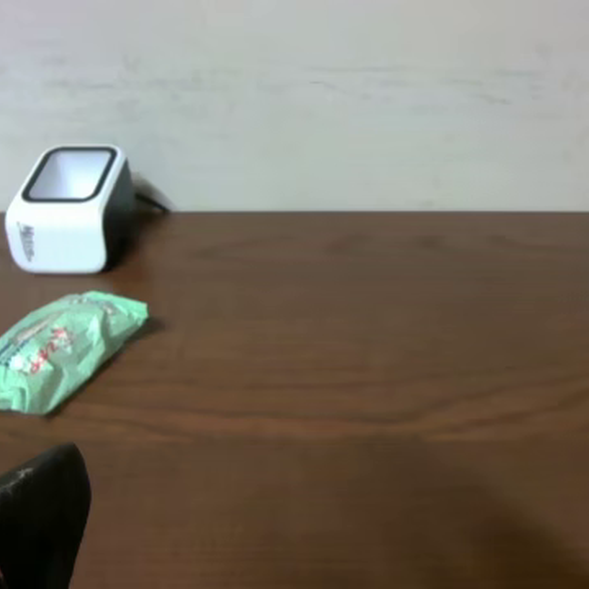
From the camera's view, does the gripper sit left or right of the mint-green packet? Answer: right
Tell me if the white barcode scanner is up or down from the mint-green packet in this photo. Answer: up
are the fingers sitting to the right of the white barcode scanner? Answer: yep
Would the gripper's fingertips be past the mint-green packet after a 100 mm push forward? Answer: nope
